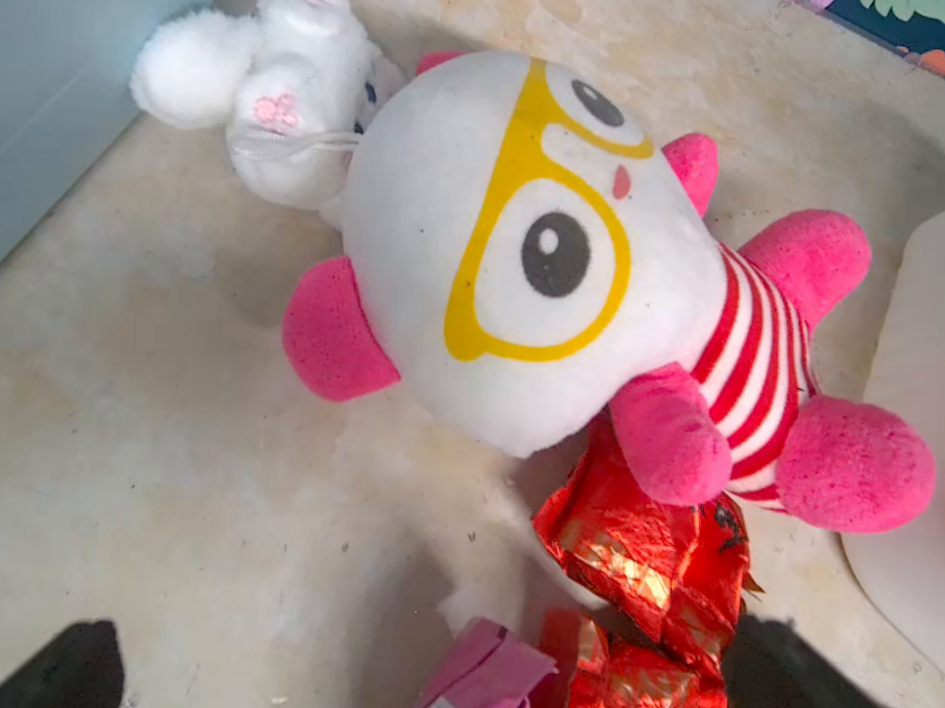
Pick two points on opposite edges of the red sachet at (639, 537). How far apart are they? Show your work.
True size ≈ 6.7 cm
Endpoints: (563, 488), (740, 601)
Size in the image = sqrt((740 - 563)^2 + (601 - 488)^2) = 210 px
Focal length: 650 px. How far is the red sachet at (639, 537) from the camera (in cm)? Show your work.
Distance from the camera = focal length * true size / size in the image = 650 * 6.7 / 210 = 20.7 cm
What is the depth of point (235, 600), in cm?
19.3
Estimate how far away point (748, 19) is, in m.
0.38
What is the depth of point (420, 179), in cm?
17.7
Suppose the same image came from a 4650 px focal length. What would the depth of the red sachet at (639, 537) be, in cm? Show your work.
Distance from the camera = focal length * true size / size in the image = 4650 * 6.7 / 210 = 148.4 cm
